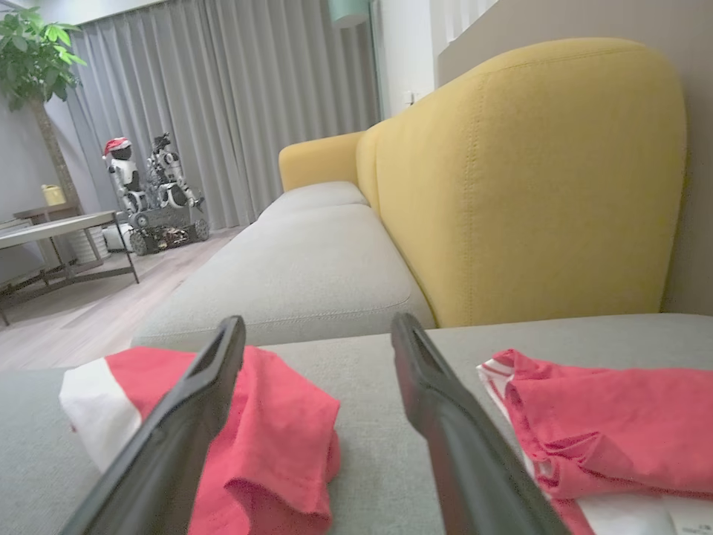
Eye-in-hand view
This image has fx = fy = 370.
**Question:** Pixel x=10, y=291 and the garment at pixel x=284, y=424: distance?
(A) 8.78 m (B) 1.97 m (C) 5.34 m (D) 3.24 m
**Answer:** D

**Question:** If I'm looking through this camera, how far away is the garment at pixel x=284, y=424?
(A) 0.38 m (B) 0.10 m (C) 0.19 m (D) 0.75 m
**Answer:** C

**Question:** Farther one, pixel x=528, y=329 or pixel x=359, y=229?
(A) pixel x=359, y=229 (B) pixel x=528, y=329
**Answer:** A

